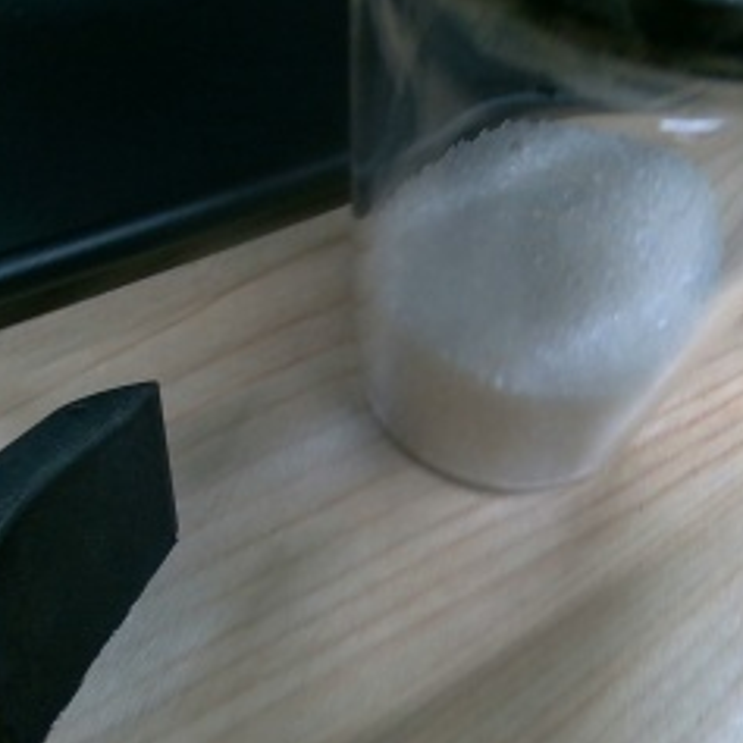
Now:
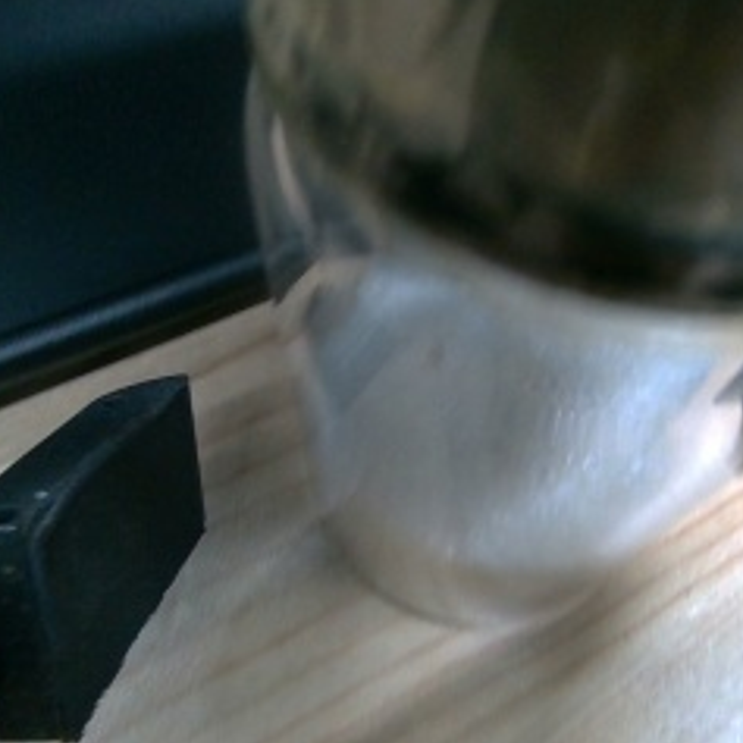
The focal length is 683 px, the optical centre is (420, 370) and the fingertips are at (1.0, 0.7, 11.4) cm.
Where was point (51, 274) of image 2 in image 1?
[123, 178]
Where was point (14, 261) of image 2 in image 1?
[88, 166]
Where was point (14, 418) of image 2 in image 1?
[85, 312]
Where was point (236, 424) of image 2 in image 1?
[287, 321]
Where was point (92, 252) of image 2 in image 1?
[159, 160]
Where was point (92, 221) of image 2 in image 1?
[158, 133]
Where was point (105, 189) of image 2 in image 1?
[168, 106]
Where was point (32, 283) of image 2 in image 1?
[105, 186]
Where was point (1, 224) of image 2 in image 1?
[75, 133]
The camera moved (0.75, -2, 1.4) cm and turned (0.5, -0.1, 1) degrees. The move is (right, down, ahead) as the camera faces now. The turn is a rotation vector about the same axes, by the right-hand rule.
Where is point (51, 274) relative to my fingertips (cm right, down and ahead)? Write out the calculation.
Match in image 1: (123, 178)
Lens distortion: small
Without the rotation = (123, 178) rotated by (-0.5, 0.1, -1) degrees = (122, 190)
Shift in y = 190 - 274 = -84 px
Pixels from centre = 190 - 370 = -180 px
Depth = (focal length · move down - pixels from centre · move ahead) / shift = (683 · (-2) - (-180) · 1.4) / (-84) = (-1366 - (-252)) / (-84) = -1114 / (-84) = 13.3 cm
Right of the camera = (x - centre x) · depth / focal length = (51 - 420) · 13.3 / 683 = -7.2 cm
Down from the camera = (y - centre y) · depth / focal length = (274 - 370) · 13.3 / 683 = -1.9 cm
From the fingertips = (right, down, depth) - fingertips = (-7.2, -1.9, 13.3) - (1.0, 0.7, 11.4) = (-8.2, -2.6, 1.9) cm
If I closed now, would that point be between the fingertips? no
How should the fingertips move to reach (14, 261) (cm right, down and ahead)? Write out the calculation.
Match in image 1: (88, 166)
Lens distortion: small
Without the rotation = (88, 166) rotated by (-0.5, 0.1, -1) degrees = (87, 178)
Shift in y = 178 - 261 = -83 px
Pixels from centre = 178 - 370 = -192 px
Depth = (focal length · move down - pixels from centre · move ahead) / shift = (683 · (-2) - (-192) · 1.4) / (-83) = (-1366 - (-268.8)) / (-83) = -1097.2 / (-83) = 13.2 cm
Right of the camera = (x - centre x) · depth / focal length = (14 - 420) · 13.2 / 683 = -7.8 cm
Down from the camera = (y - centre y) · depth / focal length = (261 - 370) · 13.2 / 683 = -2.1 cm
From the fingertips = (right, down, depth) - fingertips = (-7.8, -2.1, 13.2) - (1.0, 0.7, 11.4) = (-8.8, -2.8, 1.8) cm
If I closed now, would that point be between the fingertips? no
